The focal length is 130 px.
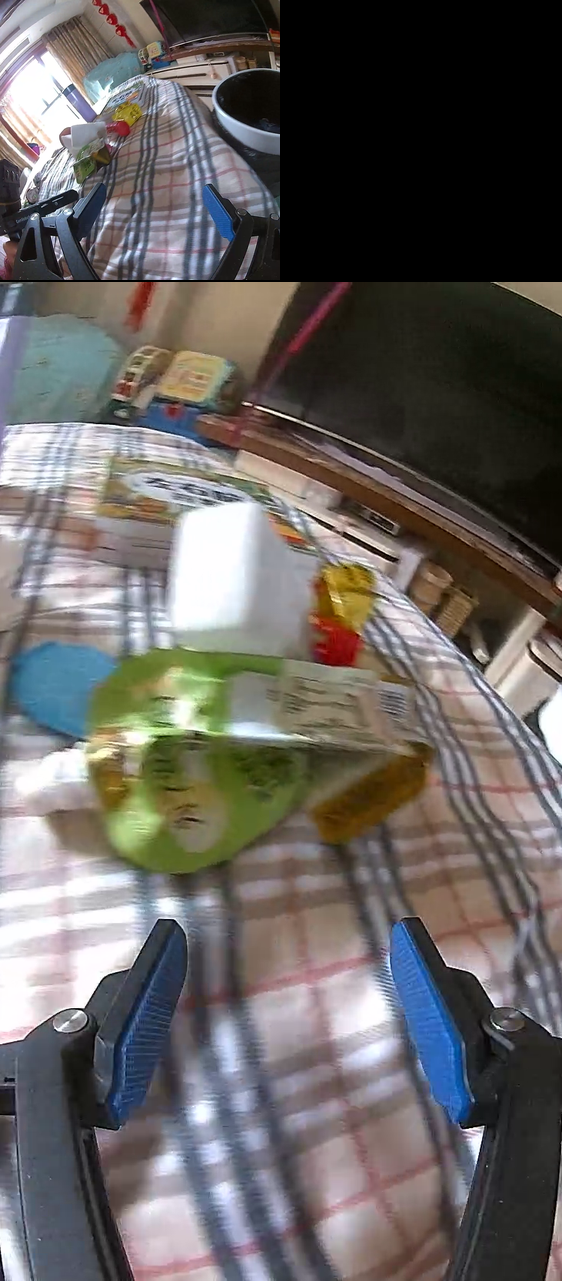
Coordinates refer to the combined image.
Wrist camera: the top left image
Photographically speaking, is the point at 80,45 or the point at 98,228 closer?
the point at 98,228

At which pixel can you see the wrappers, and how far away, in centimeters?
(86,166), 24.0 centimeters

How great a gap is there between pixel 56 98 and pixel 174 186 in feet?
12.900

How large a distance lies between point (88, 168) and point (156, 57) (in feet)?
5.196

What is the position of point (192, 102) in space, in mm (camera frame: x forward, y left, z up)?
(227, -96, 71)

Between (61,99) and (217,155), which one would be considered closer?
(217,155)

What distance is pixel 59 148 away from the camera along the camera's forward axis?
58.6cm

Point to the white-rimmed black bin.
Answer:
(267, 122)

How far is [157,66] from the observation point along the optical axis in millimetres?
1441

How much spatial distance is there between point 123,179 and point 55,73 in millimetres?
2603

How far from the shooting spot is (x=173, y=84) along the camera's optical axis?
0.354 metres

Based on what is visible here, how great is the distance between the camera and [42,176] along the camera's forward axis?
0.484 meters

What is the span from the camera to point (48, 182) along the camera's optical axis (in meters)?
0.395

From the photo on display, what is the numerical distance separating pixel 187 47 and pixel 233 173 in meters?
1.412

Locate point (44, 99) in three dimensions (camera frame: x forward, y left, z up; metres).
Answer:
(2.830, 2.667, 1.133)

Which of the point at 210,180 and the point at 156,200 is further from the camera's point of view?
the point at 156,200

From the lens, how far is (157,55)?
1.335 metres

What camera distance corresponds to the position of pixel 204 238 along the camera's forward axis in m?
0.081

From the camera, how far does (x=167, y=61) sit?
1283 millimetres
